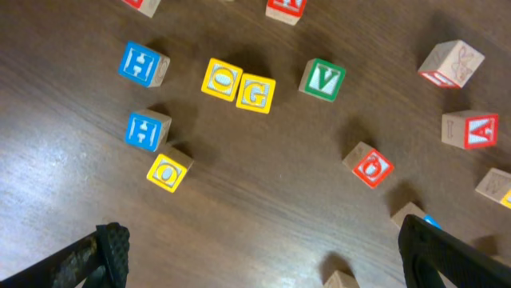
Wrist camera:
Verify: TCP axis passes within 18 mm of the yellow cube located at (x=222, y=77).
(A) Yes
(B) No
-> B
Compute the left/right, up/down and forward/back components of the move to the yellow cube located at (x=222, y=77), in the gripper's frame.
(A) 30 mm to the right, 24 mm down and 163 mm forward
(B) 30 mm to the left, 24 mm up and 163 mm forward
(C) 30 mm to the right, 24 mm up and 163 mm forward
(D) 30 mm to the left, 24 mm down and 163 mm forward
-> B
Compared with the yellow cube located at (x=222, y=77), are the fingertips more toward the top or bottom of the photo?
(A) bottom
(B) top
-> A
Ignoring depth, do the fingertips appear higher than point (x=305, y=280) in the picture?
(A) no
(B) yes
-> B
